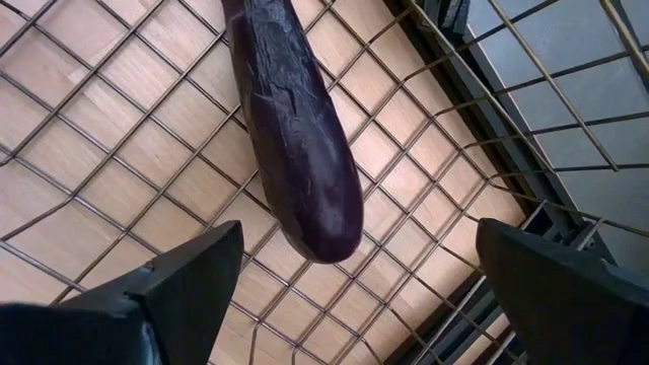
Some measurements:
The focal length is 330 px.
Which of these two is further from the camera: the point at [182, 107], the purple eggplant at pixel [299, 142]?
The point at [182, 107]

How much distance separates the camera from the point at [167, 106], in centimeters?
16.0 cm

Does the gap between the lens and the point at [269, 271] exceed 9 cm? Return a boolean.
True

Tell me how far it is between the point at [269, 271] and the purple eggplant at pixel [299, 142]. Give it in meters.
0.081 m

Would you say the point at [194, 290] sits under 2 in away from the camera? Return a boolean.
False

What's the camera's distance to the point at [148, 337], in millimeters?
61 mm

